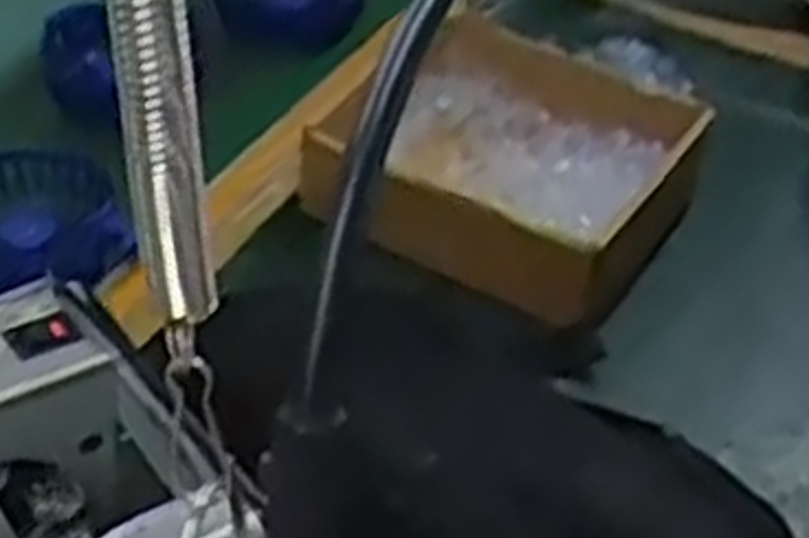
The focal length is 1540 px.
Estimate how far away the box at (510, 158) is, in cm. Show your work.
Edge pixels: (353, 90), (668, 234)
True size ≈ 16.0 cm
Size in the image = sqrt((668 - 353)^2 + (234 - 90)^2) = 346 px
Distance = focal length * true size / size in the image = 1540 * 16.0 / 346 = 71.2 cm
